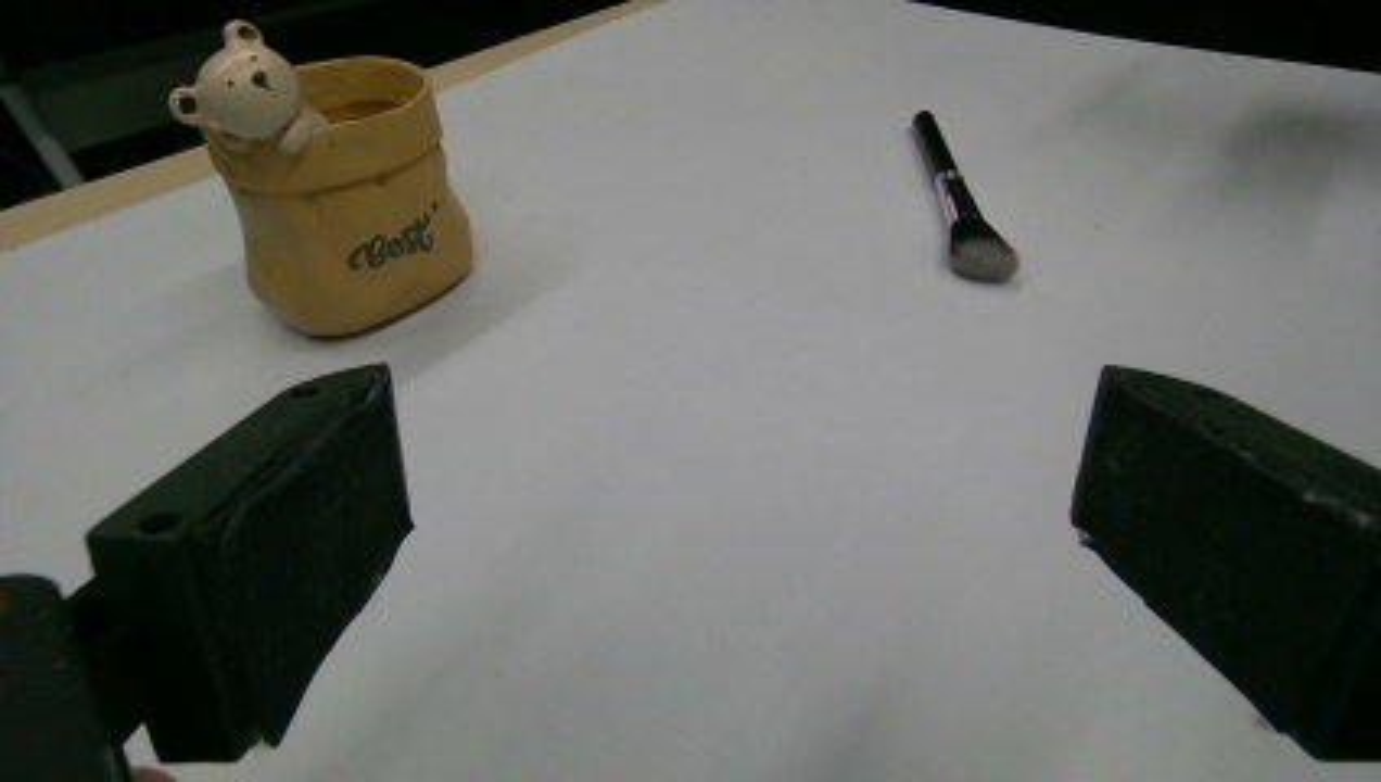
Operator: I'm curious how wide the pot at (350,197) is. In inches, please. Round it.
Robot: Something like 3 inches.
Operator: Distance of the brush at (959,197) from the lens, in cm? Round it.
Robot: Roughly 32 centimeters from the viewpoint.
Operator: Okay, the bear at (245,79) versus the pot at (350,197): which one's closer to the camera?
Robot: I'd say the bear.
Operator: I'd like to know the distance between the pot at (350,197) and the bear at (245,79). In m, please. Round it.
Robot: Just about 0.04 meters.
